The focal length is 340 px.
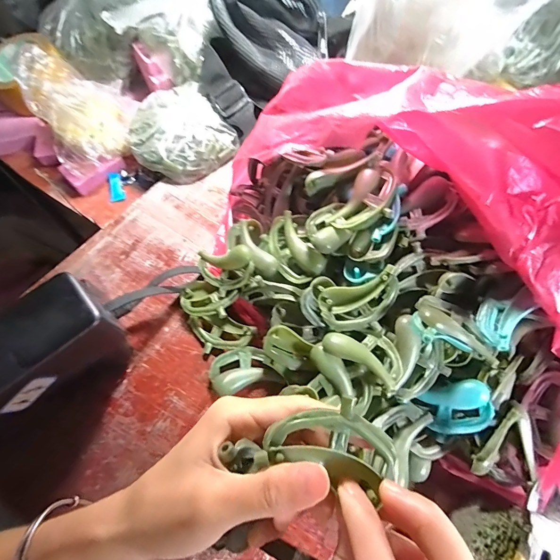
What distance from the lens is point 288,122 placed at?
296 mm

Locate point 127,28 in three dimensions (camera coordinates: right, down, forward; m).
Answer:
(-0.195, -0.322, 0.436)

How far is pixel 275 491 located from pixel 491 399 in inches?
7.96

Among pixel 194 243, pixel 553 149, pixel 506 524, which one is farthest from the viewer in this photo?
pixel 194 243

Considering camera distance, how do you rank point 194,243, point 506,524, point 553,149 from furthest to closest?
point 194,243, point 506,524, point 553,149

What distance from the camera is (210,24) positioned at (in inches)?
16.40

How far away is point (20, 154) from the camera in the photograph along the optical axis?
0.46 metres

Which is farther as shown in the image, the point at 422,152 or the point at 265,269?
the point at 265,269

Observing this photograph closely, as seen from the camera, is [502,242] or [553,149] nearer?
[553,149]

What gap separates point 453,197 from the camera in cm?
27.9

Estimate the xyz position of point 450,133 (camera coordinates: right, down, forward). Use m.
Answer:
(0.140, -0.120, 0.278)

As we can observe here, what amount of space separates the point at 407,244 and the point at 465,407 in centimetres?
13.4

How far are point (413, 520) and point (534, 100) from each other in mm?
236

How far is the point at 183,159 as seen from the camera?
393 mm

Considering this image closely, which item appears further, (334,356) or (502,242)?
(334,356)

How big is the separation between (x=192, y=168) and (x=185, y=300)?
166 mm

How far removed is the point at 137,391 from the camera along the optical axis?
1.011 feet

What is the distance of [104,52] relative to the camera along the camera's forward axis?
0.46 metres

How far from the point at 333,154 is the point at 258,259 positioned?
11.3cm

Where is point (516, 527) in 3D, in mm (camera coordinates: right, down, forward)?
(161, 168, 232)

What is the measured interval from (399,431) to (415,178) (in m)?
0.22

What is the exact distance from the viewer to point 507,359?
271 millimetres

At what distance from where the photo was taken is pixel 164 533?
14.7cm
